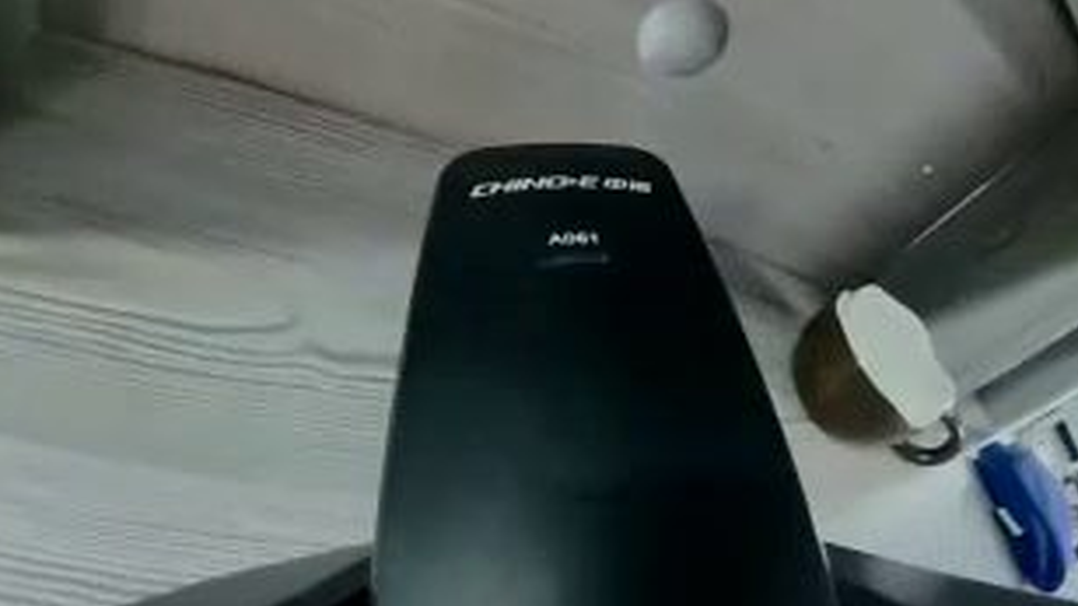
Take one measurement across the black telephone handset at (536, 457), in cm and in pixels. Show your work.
Actual size ≈ 7.9 cm
Opposite edges: (379, 505), (768, 388)
Apparent size = √((768 - 379)² + (505 - 388)²) = 406 px
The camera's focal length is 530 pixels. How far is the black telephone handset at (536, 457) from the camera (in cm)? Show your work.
Distance = focal length · actual size / apparent size = 530 · 7.9 / 406 = 10.3 cm
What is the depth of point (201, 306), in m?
0.16
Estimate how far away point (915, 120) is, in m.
0.31
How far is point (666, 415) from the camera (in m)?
0.10
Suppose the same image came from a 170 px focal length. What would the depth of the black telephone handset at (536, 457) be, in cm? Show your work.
Distance = focal length · actual size / apparent size = 170 · 7.9 / 406 = 3.3 cm
